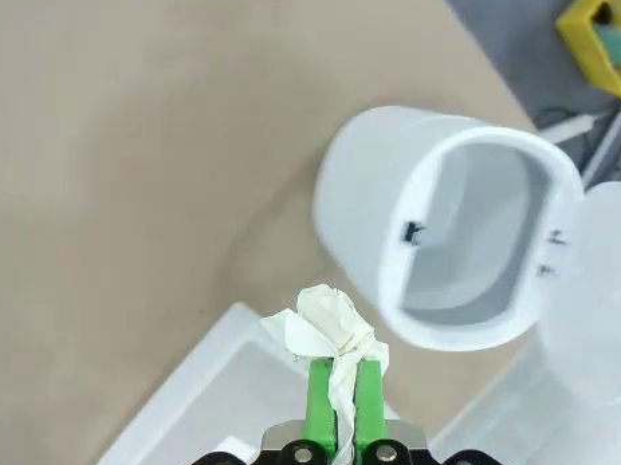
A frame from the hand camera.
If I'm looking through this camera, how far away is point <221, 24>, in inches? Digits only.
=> 12.3
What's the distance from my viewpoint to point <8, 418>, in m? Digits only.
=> 0.354
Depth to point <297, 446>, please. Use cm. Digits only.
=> 9.8
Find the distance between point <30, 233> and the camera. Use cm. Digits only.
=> 31.9
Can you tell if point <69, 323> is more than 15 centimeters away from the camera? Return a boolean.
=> True
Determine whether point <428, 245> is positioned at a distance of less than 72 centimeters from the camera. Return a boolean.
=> True
